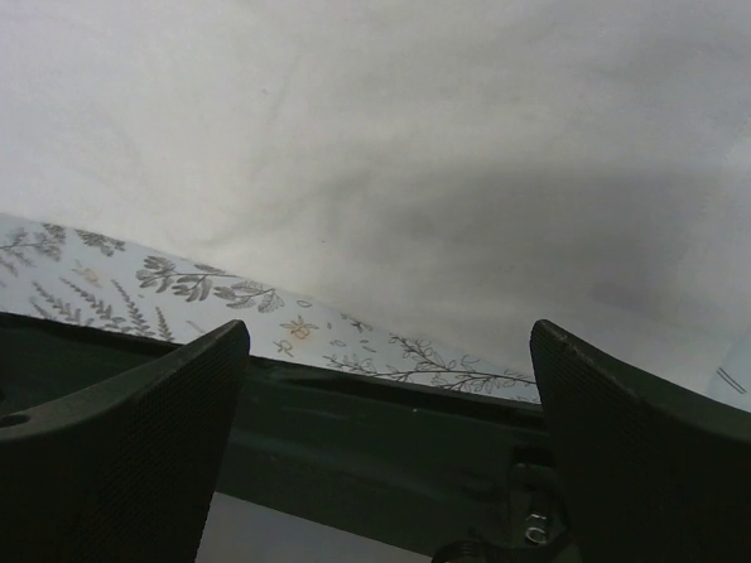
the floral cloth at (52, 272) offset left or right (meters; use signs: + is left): 0.190
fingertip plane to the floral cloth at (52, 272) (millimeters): 93
